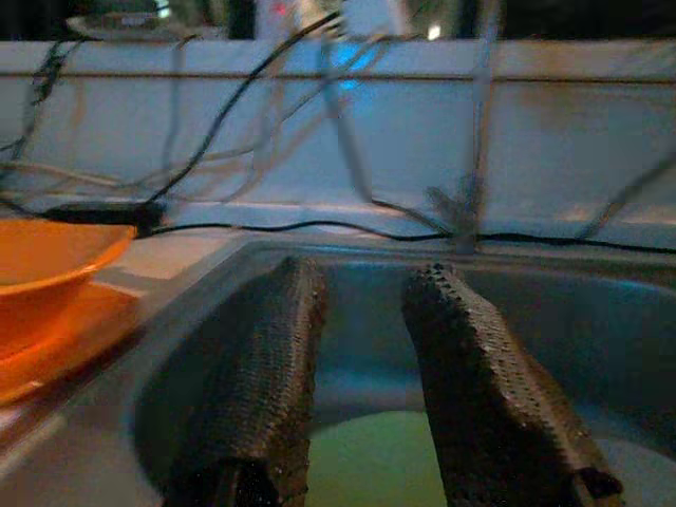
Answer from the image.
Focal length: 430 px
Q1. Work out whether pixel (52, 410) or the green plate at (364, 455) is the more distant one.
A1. It would be the green plate at (364, 455).

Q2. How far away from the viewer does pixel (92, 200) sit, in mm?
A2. I'd estimate 577mm.

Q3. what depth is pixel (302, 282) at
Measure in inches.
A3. Pixel (302, 282) sits about 3.4in away.

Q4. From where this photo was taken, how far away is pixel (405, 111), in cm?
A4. 49.7cm, roughly.

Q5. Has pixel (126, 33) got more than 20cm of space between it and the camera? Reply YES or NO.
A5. YES

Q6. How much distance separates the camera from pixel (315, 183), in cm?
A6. 54.5cm or so.

